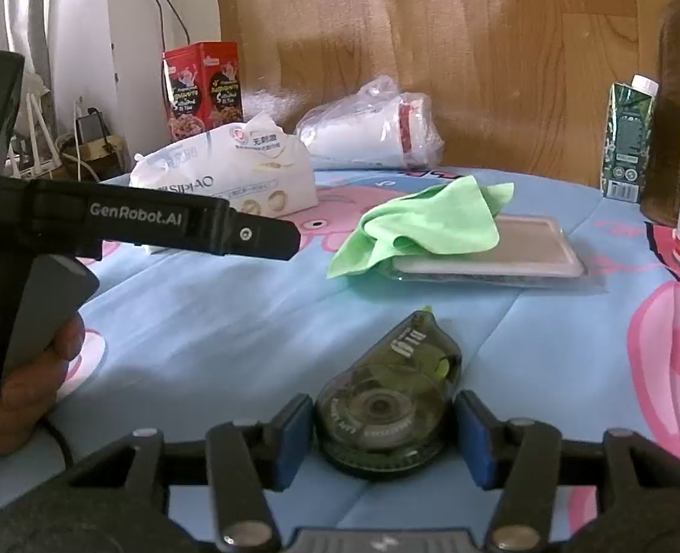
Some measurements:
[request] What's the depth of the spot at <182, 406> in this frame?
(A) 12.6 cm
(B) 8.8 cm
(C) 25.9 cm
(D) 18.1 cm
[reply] (D) 18.1 cm
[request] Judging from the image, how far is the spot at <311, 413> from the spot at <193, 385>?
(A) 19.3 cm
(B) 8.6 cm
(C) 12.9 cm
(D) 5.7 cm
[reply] (B) 8.6 cm
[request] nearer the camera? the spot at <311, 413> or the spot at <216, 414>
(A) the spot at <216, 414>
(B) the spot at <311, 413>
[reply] (B) the spot at <311, 413>
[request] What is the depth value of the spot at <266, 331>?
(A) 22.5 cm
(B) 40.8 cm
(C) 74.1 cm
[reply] (A) 22.5 cm
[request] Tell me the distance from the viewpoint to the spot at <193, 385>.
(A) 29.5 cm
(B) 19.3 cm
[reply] (B) 19.3 cm
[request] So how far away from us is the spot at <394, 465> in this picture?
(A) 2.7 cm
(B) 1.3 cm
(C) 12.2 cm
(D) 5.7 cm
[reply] (C) 12.2 cm
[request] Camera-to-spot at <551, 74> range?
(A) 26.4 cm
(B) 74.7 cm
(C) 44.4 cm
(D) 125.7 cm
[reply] (C) 44.4 cm
